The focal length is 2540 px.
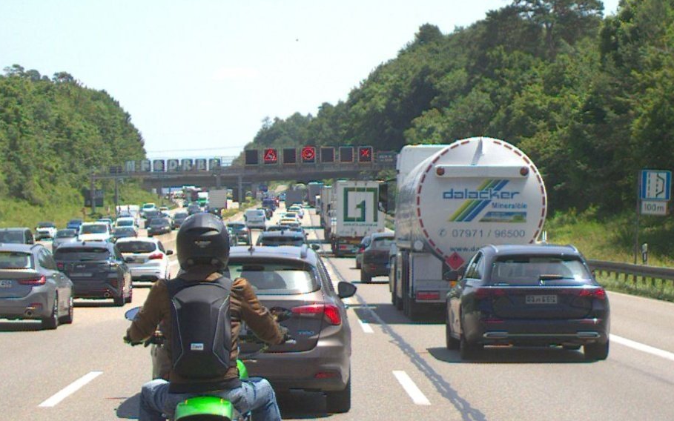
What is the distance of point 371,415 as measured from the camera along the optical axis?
21.8 metres

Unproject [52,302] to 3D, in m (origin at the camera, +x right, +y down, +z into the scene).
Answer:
(-4.66, 1.48, 41.49)

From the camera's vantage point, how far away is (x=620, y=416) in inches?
861

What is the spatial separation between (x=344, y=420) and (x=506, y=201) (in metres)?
24.5

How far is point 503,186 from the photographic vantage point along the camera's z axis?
45.7 meters

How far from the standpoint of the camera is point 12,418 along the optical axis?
70.5ft

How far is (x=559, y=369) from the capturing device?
96.3 feet

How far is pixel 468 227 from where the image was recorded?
45.8 m

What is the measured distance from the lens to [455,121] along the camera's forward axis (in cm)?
4588

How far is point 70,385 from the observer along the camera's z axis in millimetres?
26073

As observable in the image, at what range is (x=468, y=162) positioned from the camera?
45727 mm

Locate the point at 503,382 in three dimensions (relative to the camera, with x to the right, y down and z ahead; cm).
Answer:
(176, 180, 2675)

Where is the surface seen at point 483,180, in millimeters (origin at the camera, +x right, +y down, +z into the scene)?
(2626, -537, 45702)
